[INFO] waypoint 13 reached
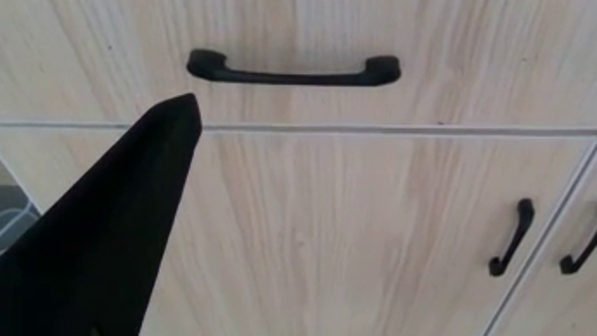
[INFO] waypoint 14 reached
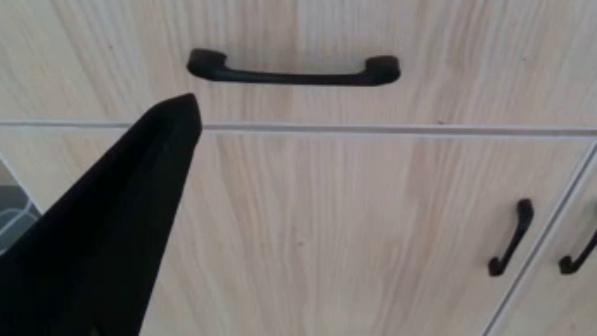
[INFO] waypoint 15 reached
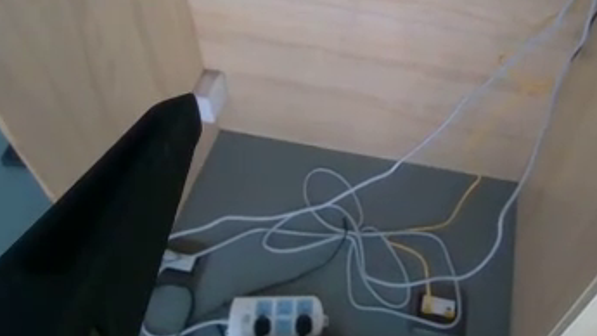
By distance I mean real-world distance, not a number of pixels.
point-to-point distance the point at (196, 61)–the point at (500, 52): 602 mm
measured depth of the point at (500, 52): 1018 mm
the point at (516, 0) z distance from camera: 921 mm
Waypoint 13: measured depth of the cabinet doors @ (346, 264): 547 mm
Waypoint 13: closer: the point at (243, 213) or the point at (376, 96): the point at (376, 96)
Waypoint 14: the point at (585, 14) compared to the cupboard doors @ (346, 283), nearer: the point at (585, 14)
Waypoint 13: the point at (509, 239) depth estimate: 497 mm
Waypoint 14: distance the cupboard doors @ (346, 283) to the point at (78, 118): 307 mm
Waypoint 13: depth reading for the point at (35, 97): 372 mm
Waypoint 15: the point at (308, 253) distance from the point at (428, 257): 253 mm
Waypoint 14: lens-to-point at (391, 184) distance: 431 mm
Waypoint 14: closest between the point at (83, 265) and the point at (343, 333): the point at (83, 265)
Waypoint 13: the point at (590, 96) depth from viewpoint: 337 mm
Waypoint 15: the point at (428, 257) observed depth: 1211 mm
